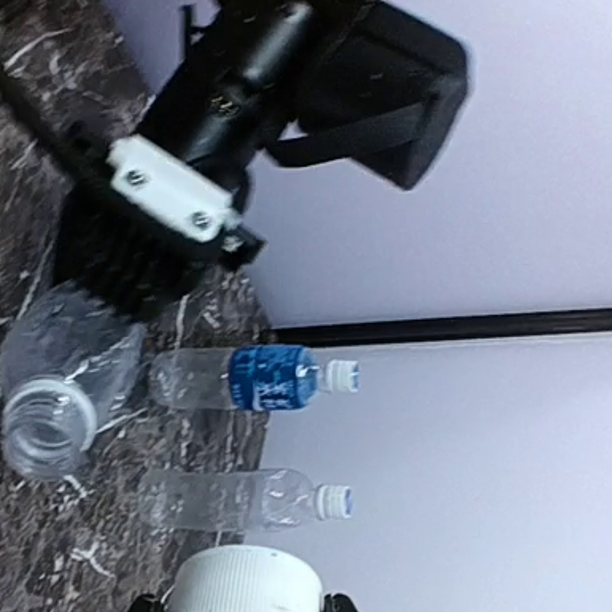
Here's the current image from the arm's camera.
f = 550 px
Could a parallel gripper set to 43 mm close around the blue-labelled bottle seen at column 261, row 377?
[A] No
[B] Yes
Answer:
[A] No
Camera distance of the white cap seen at column 244, row 611?
[A] 167 mm
[B] 17 mm
[C] 78 mm
[D] 36 mm
Answer:
[C] 78 mm
